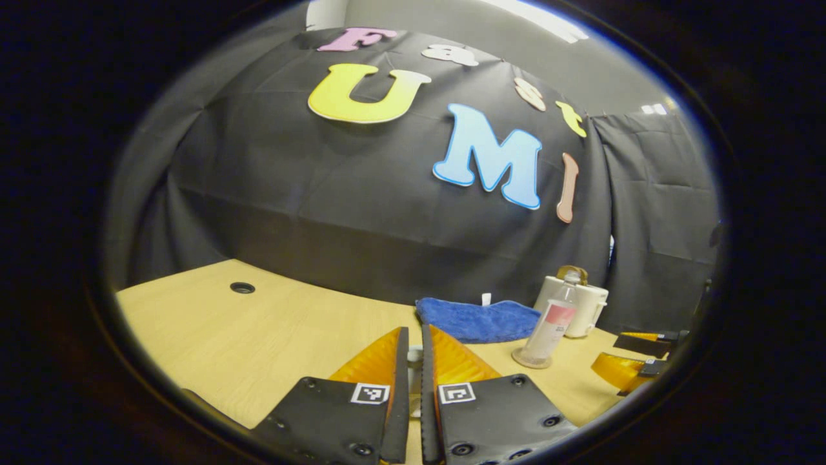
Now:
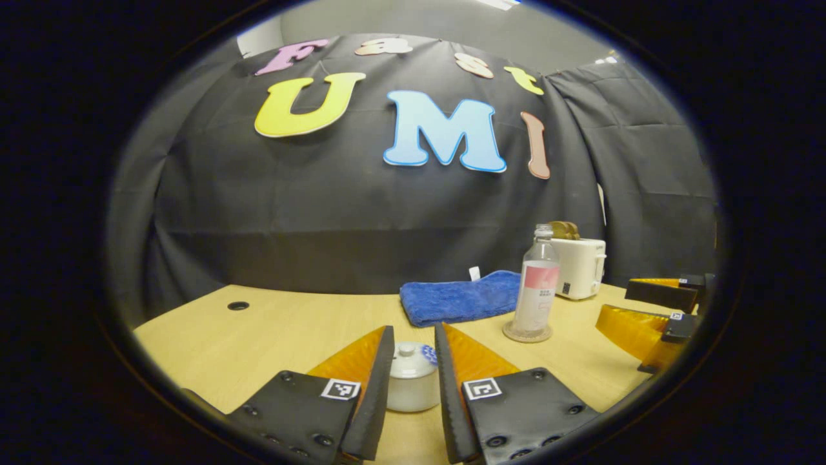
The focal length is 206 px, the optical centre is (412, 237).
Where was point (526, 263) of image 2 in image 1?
[551, 301]
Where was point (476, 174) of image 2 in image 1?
[512, 206]
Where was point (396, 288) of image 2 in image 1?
[411, 300]
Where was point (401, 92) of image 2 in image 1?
[461, 107]
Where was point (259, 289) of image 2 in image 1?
[267, 271]
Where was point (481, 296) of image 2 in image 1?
[493, 322]
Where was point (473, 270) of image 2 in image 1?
[486, 296]
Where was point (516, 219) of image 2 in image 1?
[533, 256]
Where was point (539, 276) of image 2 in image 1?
[559, 314]
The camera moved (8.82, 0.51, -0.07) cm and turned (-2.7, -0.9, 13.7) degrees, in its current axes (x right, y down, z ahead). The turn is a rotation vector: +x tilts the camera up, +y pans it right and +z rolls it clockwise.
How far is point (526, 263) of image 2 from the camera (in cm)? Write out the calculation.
In image 1: (551, 301)
Lens distortion: too large to triangulate
Depth by eye ≈ 28.3 cm
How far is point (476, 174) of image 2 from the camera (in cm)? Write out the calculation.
In image 1: (512, 206)
Lens distortion: too large to triangulate
Depth by eye ≈ 57.4 cm
